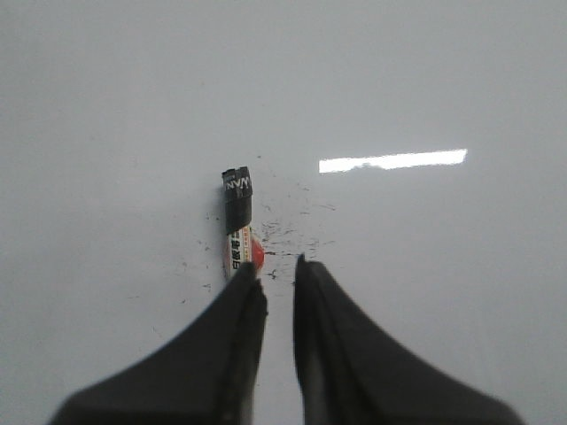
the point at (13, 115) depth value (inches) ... 13
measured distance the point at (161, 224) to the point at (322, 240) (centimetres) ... 12
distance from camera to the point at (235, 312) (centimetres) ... 8
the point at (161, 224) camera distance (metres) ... 0.34
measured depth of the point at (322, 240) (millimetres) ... 336
